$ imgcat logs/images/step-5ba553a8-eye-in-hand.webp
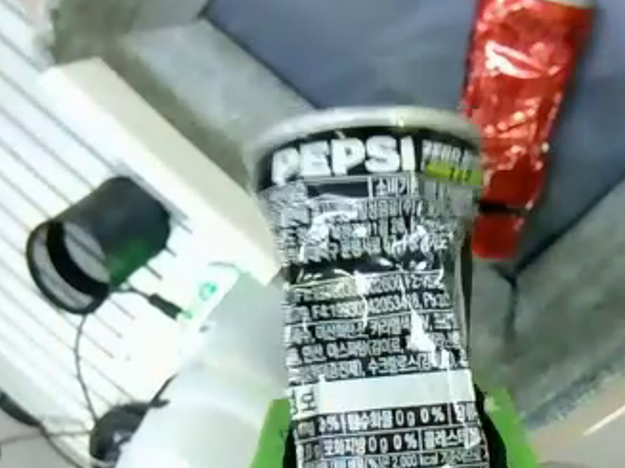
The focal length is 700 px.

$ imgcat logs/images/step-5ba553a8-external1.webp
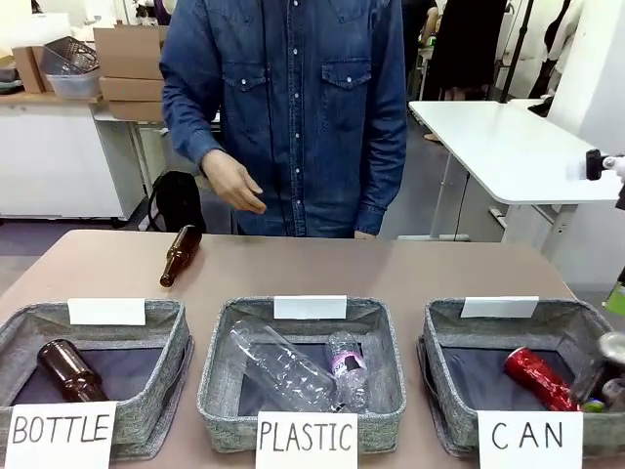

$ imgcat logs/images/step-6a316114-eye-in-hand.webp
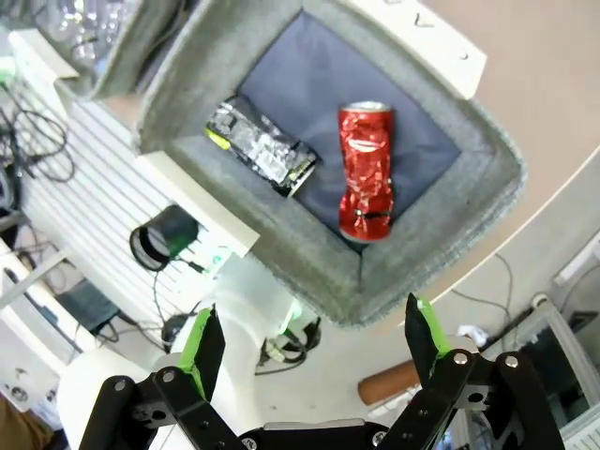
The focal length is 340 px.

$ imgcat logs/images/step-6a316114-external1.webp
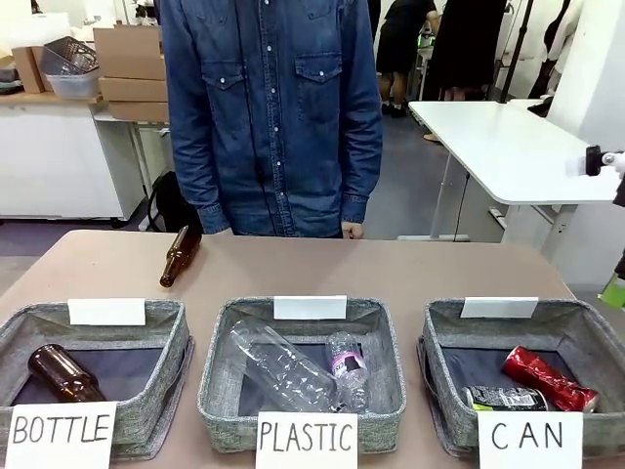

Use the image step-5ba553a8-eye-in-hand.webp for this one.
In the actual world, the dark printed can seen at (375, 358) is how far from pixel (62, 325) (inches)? The distance is about 18.6 inches.
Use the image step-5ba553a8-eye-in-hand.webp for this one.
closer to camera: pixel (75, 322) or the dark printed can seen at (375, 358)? It looks like the dark printed can seen at (375, 358) is nearer.
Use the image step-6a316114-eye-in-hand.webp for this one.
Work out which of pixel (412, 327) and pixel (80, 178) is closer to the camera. Pixel (412, 327) is the nearer one.
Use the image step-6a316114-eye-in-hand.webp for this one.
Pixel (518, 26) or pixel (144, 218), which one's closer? Looks like pixel (518, 26).
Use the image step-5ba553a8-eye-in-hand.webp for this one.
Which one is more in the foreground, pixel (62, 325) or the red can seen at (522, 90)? The red can seen at (522, 90) is nearer.
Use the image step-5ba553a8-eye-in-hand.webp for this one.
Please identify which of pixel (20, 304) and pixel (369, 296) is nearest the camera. Pixel (369, 296) is closest.
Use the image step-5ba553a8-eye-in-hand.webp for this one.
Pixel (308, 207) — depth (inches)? About 5.4 inches.
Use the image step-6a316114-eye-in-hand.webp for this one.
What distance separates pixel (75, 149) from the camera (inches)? The depth is 19.3 inches.
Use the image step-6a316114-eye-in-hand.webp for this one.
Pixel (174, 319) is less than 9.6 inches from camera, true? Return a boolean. False
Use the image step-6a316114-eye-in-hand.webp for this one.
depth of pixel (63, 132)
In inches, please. Its depth is about 19.2 inches.
